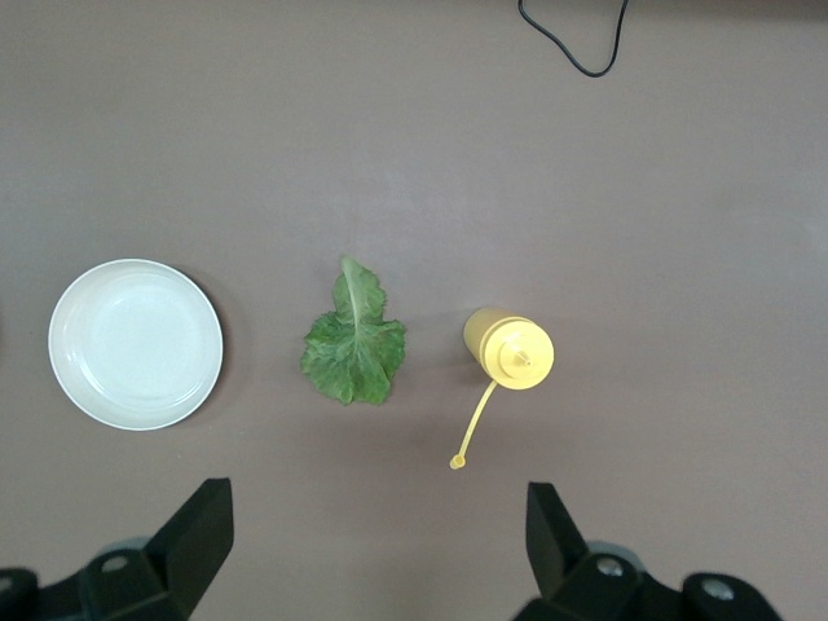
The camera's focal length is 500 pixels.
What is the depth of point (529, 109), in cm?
58.4
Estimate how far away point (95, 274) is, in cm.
56.7
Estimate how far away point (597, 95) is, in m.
0.584
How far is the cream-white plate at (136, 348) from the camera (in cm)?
56.7
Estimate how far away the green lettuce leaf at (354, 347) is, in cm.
58.5
